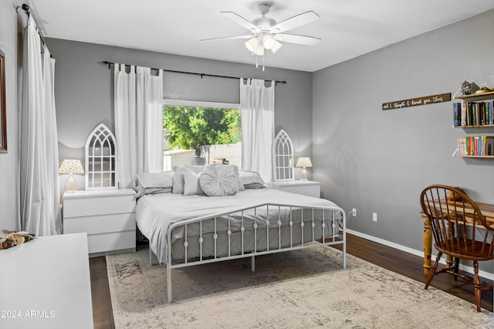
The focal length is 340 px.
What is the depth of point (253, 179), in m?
4.71
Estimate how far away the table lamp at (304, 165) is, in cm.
534.8
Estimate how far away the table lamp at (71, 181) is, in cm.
395.1
